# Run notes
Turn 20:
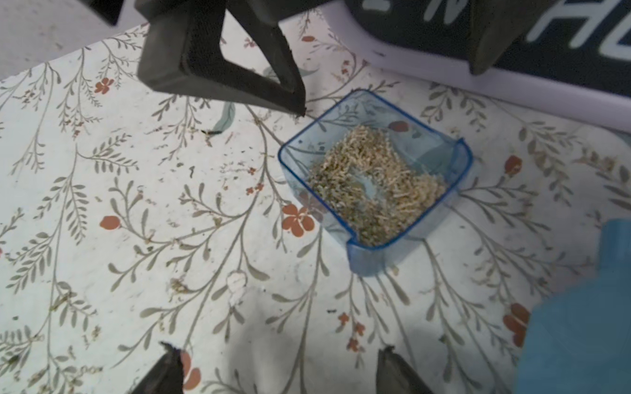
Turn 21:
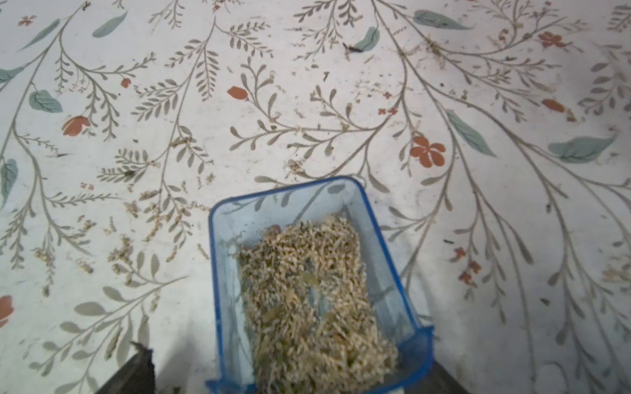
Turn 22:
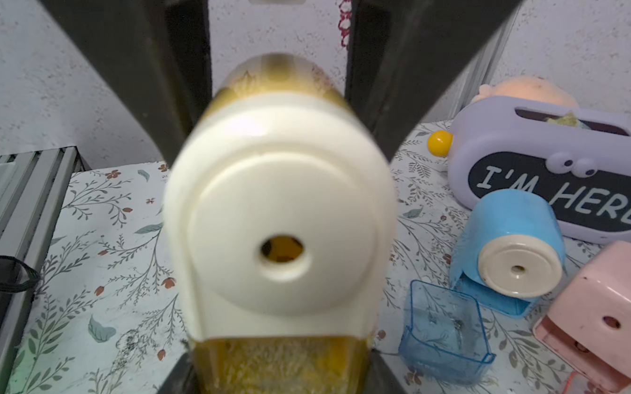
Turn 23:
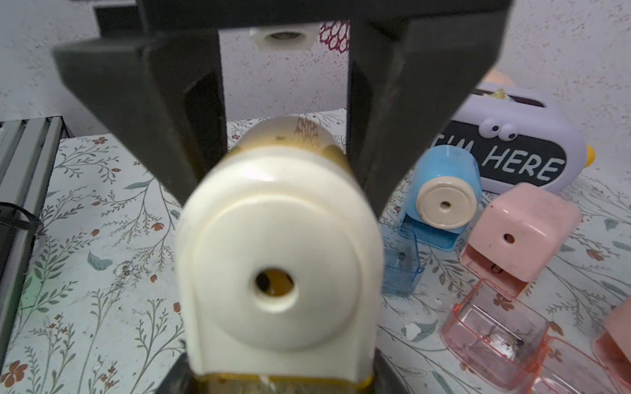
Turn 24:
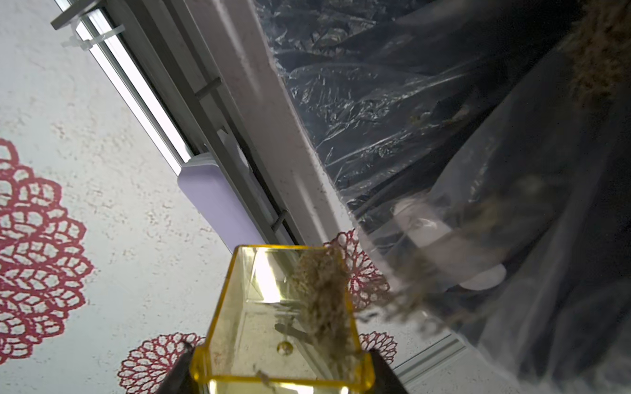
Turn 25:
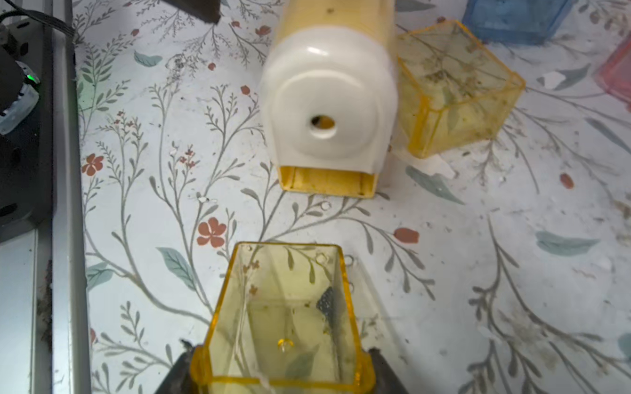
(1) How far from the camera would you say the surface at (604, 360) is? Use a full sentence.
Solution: The distance from the camera to the surface at (604, 360) is 0.133 m.
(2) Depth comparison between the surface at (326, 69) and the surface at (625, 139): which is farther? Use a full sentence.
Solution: In terms of distance to the camera, between the surface at (326, 69) and the surface at (625, 139) the larger belongs to the surface at (625, 139).
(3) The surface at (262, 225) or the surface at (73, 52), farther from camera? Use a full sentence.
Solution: Of the two, the surface at (262, 225) and the surface at (73, 52), the farther is the surface at (73, 52).
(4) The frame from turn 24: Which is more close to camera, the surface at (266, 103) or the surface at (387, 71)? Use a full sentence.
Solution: Between the surface at (266, 103) and the surface at (387, 71), the one more in the foreground is the surface at (387, 71).
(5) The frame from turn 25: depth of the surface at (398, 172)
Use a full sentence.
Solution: The camera is separated from the surface at (398, 172) by 0.174 m.
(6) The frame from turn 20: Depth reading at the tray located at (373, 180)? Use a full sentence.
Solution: The distance from the camera to the tray located at (373, 180) is 0.149 m.
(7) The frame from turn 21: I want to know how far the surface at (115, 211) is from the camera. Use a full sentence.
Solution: The z-distance from the camera to the surface at (115, 211) is 0.122 m.
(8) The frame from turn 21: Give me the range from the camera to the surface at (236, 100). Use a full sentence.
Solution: Looking through the camera, the surface at (236, 100) is about 0.154 m away.
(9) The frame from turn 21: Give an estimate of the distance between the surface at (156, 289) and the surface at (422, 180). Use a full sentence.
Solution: The straight-line distance between the surface at (156, 289) and the surface at (422, 180) is 0.112 m.
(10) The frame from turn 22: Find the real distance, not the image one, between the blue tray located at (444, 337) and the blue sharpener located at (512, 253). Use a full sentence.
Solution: Taking depth into account, the blue tray located at (444, 337) and the blue sharpener located at (512, 253) are 0.078 m apart.
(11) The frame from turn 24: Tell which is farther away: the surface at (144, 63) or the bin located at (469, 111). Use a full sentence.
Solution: As for the surface at (144, 63) and the bin located at (469, 111), the farther away is the surface at (144, 63).
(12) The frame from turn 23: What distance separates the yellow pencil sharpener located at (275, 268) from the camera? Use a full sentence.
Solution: From the lens, the yellow pencil sharpener located at (275, 268) is about 0.064 m away.
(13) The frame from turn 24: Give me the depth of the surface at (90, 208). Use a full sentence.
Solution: The distance between the lens and the surface at (90, 208) is 0.357 m.
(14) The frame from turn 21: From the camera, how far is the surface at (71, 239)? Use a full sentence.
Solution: From where the picture was taken, the surface at (71, 239) is about 0.115 m away.
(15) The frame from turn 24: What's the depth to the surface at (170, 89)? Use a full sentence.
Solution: From the lens, the surface at (170, 89) is about 0.229 m away.
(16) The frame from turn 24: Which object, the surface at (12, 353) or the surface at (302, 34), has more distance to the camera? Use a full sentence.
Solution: For the surface at (12, 353) versus the surface at (302, 34), the deeper object is the surface at (12, 353).
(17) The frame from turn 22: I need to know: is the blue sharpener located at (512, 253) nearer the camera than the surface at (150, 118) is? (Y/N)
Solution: N.
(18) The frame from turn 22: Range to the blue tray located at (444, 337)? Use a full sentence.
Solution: From where the picture was taken, the blue tray located at (444, 337) is about 0.261 m away.
